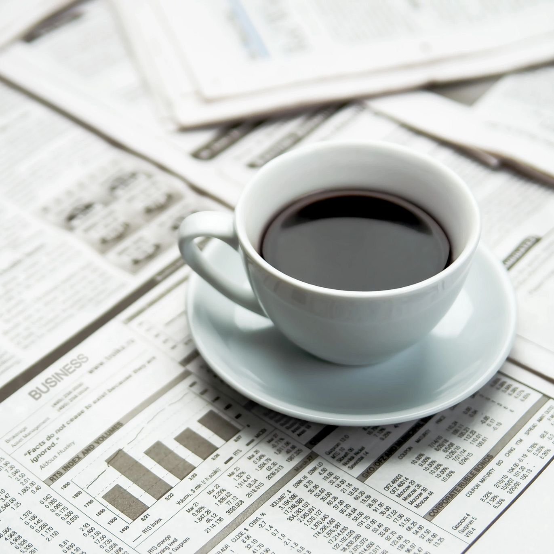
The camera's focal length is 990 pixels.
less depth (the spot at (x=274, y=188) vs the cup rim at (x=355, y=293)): the cup rim at (x=355, y=293)
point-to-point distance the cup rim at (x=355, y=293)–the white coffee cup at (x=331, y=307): 1.2 centimeters
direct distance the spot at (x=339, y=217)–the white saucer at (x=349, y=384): 7.7 centimeters
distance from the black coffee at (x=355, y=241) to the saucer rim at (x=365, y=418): 8.1 centimeters
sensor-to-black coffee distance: 43.6 centimeters
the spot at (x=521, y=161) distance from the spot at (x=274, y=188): 16.2 centimeters
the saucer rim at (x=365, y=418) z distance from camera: 40.1 centimeters
